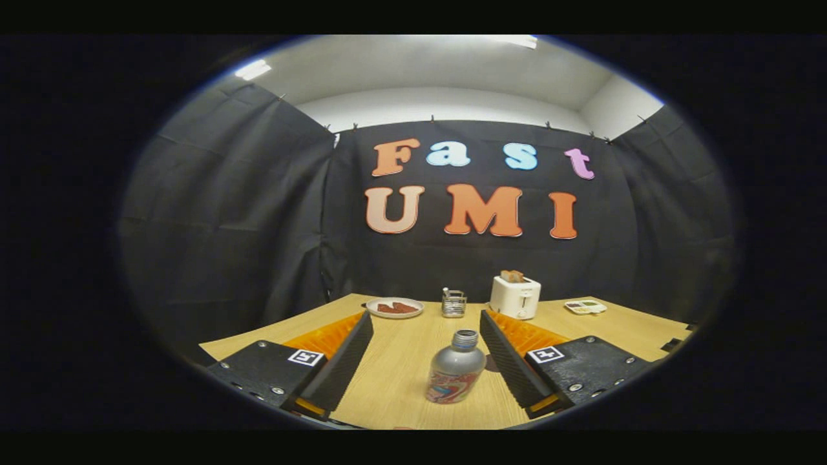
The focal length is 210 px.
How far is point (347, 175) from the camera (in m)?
0.967
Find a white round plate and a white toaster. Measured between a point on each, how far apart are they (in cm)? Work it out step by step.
White round plate: pixel (371, 305), depth ≈ 73.8 cm
White toaster: pixel (515, 296), depth ≈ 56.1 cm
Gap in the image plane ≈ 46.7 cm
Depth gap = 73.8 - 56.1 = 17.7 cm
Distance = √(gap in the image plane² + depth gap²) = √(46.7² + 17.7²) = 49.9 cm
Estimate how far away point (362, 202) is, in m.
0.947
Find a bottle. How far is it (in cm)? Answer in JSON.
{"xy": [457, 363], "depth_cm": 20.2}
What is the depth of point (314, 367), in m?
0.062
